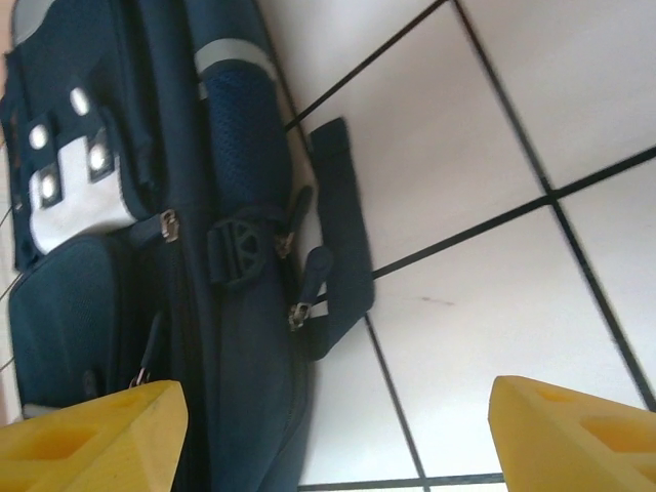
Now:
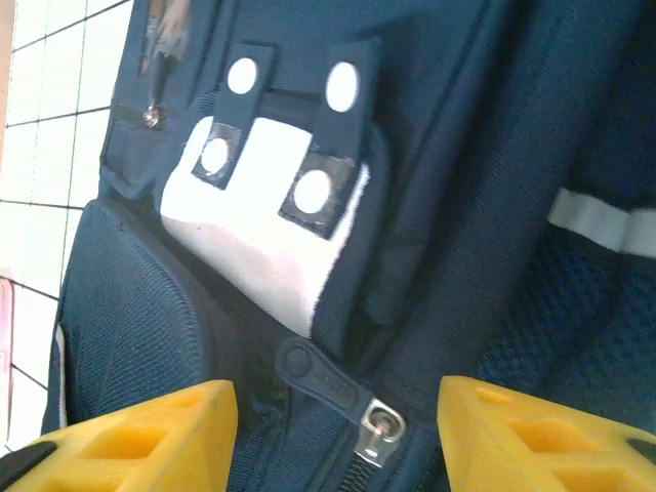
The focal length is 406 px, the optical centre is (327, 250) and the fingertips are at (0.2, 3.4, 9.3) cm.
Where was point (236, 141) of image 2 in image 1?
[54, 170]
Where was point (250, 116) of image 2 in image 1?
[54, 153]
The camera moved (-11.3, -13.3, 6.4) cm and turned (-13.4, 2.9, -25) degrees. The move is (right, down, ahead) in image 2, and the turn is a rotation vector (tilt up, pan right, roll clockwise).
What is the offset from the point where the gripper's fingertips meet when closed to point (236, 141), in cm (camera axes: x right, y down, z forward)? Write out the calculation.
In image 1: (54, 170)
Lens distortion: small
Corrected for the turn = (54, 170) rotated by (13.4, -2.9, 25) degrees = (81, -73)
Disparity in y = -73 − 141 = -214 px
Pixels from centre = -73 − 250 = -323 px
Depth = (focal length × move down − pixels from centre × move ahead) ÷ disparity = (406 × (-13.3) − (-323) × 6.4) ÷ (-214) = (-5399.8 − (-2067.2)) ÷ (-214) = -3332.6 ÷ (-214) = 15.6 cm
Right of the camera = (x − centre x) × depth ÷ focal length = (236 − 327) × 15.6 ÷ 406 = -3.5 cm
Down from the camera = (y − centre y) × depth ÷ focal length = (141 − 250) × 15.6 ÷ 406 = -4.2 cm
Offset = (right, down, depth) − fingertips = (-3.5, -4.2, 15.6) − (0.2, 3.4, 9.3) = (-3.7, -7.6, 6.3) cm
Is that point where the fingertips would close? no
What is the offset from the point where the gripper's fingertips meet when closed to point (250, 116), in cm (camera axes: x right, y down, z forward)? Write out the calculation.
In image 1: (54, 153)
Lens distortion: small
Corrected for the turn = (54, 153) rotated by (13.4, -2.9, 25) degrees = (87, -93)
Disparity in y = -93 − 116 = -209 px
Pixels from centre = -93 − 250 = -343 px
Depth = (focal length × move down − pixels from centre × move ahead) ÷ disparity = (406 × (-13.3) − (-343) × 6.4) ÷ (-209) = (-5399.8 − (-2195.2)) ÷ (-209) = -3204.6 ÷ (-209) = 15.3 cm
Right of the camera = (x − centre x) × depth ÷ focal length = (250 − 327) × 15.3 ÷ 406 = -2.9 cm
Down from the camera = (y − centre y) × depth ÷ focal length = (116 − 250) × 15.3 ÷ 406 = -5.0 cm
Offset = (right, down, depth) − fingertips = (-2.9, -5.0, 15.3) − (0.2, 3.4, 9.3) = (-3.1, -8.4, 6.0) cm
Is that point where the fingertips would close? no
